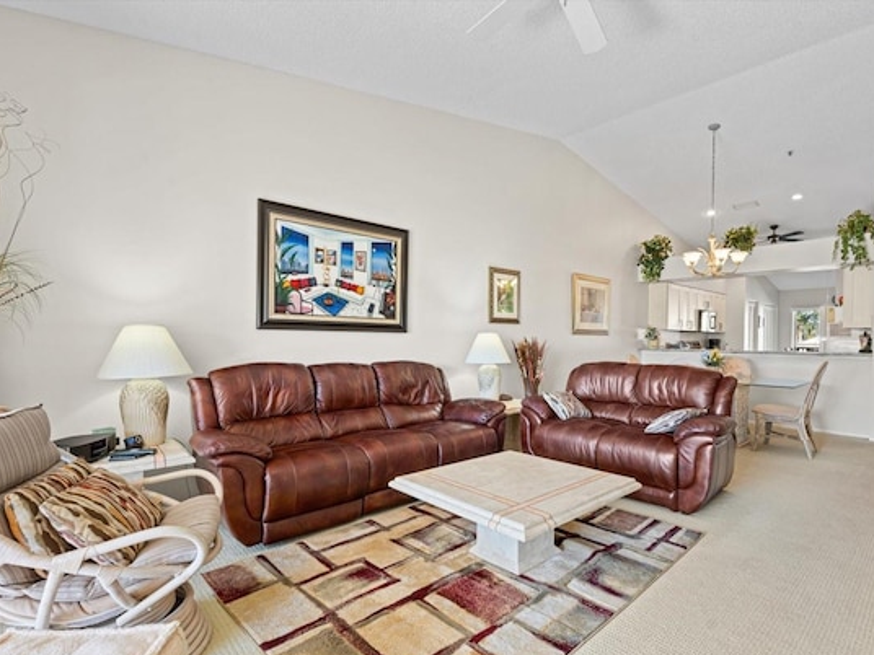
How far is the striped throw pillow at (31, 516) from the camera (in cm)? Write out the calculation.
Endpoints: (61, 462), (60, 553)
Real size ≈ 28.8 cm
Size in pixels = √((61 − 60)² + (553 − 462)²) = 91 px
Focal length ≈ 470 px
Depth = focal length × real size / size in pixels = 470 × 28.8 / 91 = 148.7 cm
